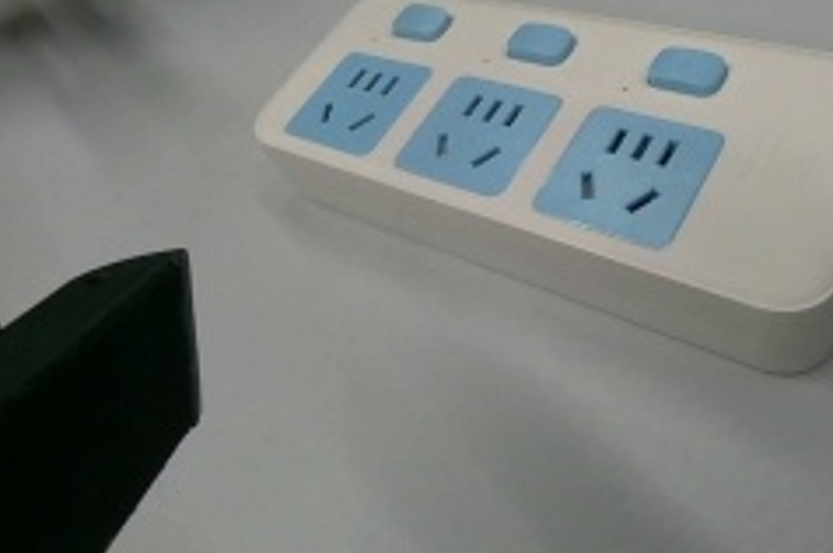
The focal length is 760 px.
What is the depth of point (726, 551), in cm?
14.7
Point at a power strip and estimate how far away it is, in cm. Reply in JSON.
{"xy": [596, 155], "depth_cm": 17.7}
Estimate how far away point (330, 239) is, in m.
0.229
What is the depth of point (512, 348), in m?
0.188
